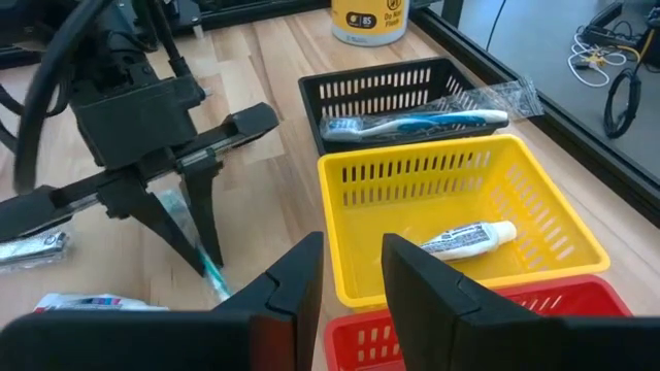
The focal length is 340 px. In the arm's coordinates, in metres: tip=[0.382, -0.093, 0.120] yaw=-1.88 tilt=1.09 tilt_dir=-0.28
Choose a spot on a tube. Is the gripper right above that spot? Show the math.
Tube: at (469, 237)
Spot straight below the gripper: (356, 328)
Offset right in the picture ≈ 0.082 m
Offset up in the picture ≈ 0.070 m
Picture right, in the arm's axes = (cos(yaw), sin(yaw)) = (cos(-1.88), sin(-1.88)) = (-0.304, -0.953)
Picture up, in the arm's axes = (-sin(yaw), cos(yaw)) = (0.953, -0.304)
Move = offset right × picture right + offset up × picture up = 0.082 × (-0.304, -0.953) + 0.070 × (0.953, -0.304) = (0.042, -0.099) m
Goal = tip + move = (0.382, -0.093) + (0.042, -0.099) = (0.424, -0.192) m
Distance to move = √(0.042² + (-0.099)²) = 0.108 m
Lined up (within 0.02 m)? 0.108 ≥ 0.02, so no
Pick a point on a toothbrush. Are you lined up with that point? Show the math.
Toothbrush: at (413, 123)
Spot straight below the gripper: (356, 328)
Offset right in the picture ≈ 0.058 m
Offset up in the picture ≈ 0.177 m
Picture right, in the arm's axes = (cos(yaw), sin(yaw)) = (cos(-1.88), sin(-1.88)) = (-0.304, -0.953)
Picture up, in the arm's axes = (-sin(yaw), cos(yaw)) = (0.953, -0.304)
Move = offset right × picture right + offset up × picture up = 0.058 × (-0.304, -0.953) + 0.177 × (0.953, -0.304) = (0.151, -0.109) m
Goal = tip + move = (0.382, -0.093) + (0.151, -0.109) = (0.533, -0.202) m
Distance to move = √(0.151² + (-0.109)²) = 0.186 m
Lined up (within 0.02 m)? 0.186 ≥ 0.02, so no
